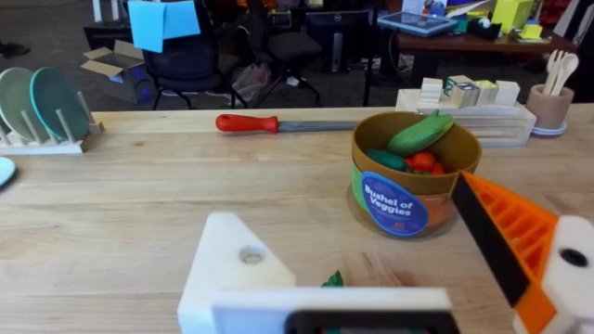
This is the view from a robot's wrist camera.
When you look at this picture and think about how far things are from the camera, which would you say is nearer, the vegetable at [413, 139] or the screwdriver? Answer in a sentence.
The vegetable is closer to the camera.

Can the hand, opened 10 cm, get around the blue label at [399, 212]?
yes

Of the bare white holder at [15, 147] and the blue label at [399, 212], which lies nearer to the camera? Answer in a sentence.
The closer one is the blue label.

